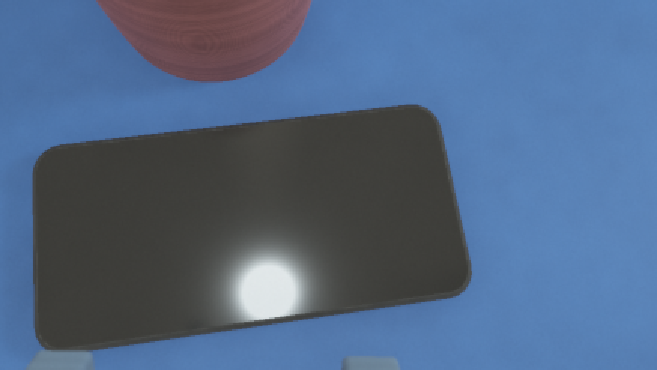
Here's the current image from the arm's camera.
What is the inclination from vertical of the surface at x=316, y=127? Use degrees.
89 deg
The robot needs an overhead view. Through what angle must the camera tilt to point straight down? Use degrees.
14 deg
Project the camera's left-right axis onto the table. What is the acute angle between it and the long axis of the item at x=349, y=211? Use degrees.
9 deg
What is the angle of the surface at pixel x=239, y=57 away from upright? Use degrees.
6 deg
